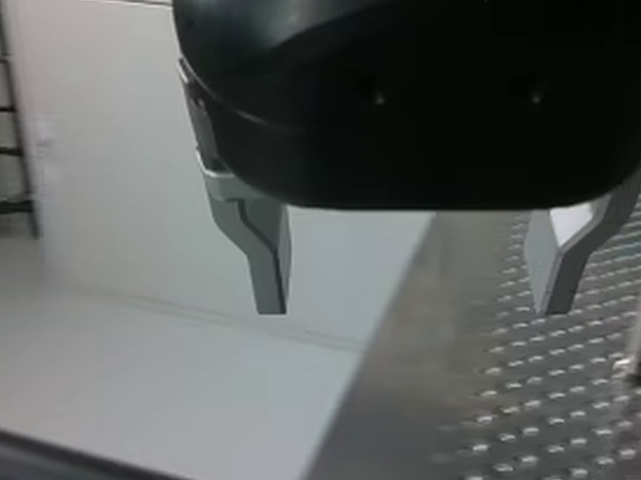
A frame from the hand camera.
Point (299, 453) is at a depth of 4.2 feet.
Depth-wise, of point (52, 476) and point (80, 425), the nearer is point (52, 476).
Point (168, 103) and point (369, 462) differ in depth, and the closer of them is point (369, 462).
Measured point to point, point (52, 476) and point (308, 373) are 3.9 feet apart.
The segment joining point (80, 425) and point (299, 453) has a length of 1.3 feet.
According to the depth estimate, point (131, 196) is 5.2 feet from the camera.
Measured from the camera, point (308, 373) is 4.9 feet away.
